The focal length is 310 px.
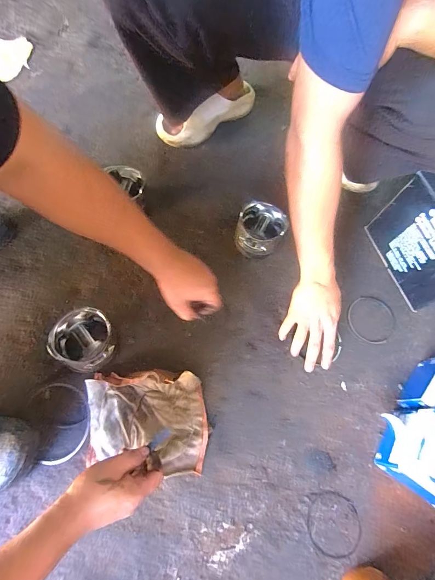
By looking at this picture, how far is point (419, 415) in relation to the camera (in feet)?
1.63

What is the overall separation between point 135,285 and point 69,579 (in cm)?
45.7

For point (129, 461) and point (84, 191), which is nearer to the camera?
point (84, 191)

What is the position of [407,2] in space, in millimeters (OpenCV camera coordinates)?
(207, -313, 339)

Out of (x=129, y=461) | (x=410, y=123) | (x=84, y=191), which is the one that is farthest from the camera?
(x=410, y=123)

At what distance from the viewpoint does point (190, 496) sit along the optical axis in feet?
1.62

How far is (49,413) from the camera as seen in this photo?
20.31 inches

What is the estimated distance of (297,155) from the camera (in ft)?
1.35

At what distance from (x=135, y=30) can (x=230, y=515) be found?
0.77 metres

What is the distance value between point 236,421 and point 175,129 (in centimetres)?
65.9

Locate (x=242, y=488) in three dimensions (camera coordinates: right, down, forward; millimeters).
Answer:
(41, 322, 507)

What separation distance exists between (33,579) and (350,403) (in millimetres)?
509

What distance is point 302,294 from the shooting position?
543 mm

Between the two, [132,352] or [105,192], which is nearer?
[105,192]

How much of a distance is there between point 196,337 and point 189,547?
32.2 centimetres

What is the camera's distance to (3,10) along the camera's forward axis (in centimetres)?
92.9

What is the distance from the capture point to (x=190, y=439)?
1.686 ft

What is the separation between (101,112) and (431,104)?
0.73 meters

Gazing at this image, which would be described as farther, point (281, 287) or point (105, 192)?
point (281, 287)

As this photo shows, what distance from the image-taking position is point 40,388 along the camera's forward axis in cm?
52.5

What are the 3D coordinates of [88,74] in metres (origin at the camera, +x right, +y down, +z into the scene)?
(-0.353, -0.588, 0.853)

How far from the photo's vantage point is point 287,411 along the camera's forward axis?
556 millimetres

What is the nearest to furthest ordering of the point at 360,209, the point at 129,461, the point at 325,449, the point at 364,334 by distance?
the point at 129,461, the point at 325,449, the point at 364,334, the point at 360,209
